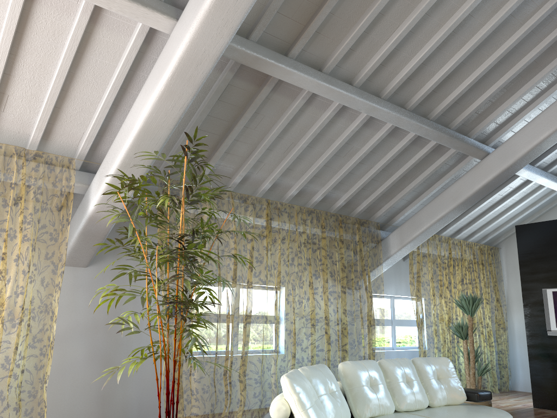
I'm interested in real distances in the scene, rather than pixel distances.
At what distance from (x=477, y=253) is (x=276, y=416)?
45.4ft

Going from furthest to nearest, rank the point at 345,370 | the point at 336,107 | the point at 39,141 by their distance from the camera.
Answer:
the point at 336,107 → the point at 39,141 → the point at 345,370

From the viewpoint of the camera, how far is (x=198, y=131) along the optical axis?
16.1ft

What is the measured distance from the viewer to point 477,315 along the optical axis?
1448 centimetres

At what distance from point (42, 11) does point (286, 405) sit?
321 centimetres

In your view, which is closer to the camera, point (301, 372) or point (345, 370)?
point (301, 372)

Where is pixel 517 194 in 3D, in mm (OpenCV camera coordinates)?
(3842, -240, 7753)

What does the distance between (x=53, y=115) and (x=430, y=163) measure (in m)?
4.61

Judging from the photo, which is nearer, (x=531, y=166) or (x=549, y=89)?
(x=549, y=89)

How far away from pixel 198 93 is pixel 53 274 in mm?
7284

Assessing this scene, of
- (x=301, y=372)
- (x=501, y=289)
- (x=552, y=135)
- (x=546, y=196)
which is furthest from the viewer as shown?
(x=501, y=289)

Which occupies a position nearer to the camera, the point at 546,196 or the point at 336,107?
the point at 336,107

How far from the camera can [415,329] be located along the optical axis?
8.87m

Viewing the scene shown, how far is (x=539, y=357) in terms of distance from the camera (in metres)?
6.80

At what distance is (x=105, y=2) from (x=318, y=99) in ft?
7.62

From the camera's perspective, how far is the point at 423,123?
5.41 metres

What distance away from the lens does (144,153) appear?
13.6 feet

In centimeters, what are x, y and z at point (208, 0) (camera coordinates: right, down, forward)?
(-47, -138, 319)

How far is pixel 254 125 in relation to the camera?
16.5 ft

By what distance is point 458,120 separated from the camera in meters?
5.82

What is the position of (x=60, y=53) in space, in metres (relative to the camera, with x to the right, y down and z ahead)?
(-1.73, -1.23, 3.82)

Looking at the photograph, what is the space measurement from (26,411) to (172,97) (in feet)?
27.1

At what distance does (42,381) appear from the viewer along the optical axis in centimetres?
889
